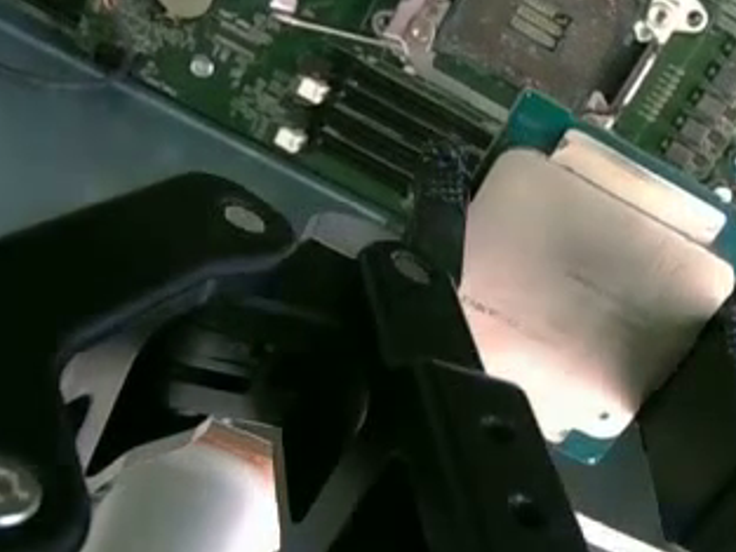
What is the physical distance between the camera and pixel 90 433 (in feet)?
0.31

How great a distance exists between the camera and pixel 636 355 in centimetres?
14.4

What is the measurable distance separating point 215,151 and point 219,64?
0.103 ft

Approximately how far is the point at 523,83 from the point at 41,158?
0.17 metres

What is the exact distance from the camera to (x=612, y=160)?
0.436 ft

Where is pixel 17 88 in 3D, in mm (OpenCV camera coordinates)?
(-119, -64, 347)

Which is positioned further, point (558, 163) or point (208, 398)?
point (558, 163)

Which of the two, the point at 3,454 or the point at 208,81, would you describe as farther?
the point at 208,81

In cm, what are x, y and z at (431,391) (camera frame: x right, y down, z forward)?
(0.6, 1.1, 8.7)

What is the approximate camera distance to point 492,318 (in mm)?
145

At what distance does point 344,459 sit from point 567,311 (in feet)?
0.19

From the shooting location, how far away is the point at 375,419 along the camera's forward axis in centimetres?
9.3

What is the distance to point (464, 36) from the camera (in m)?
0.34

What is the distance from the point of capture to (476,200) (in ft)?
0.45

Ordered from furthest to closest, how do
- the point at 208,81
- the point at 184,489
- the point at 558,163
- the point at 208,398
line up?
the point at 184,489, the point at 208,81, the point at 558,163, the point at 208,398

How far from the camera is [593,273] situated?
13.9cm

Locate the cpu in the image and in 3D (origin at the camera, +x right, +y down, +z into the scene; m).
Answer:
(584, 283), at (0.033, 0.001, 0.140)
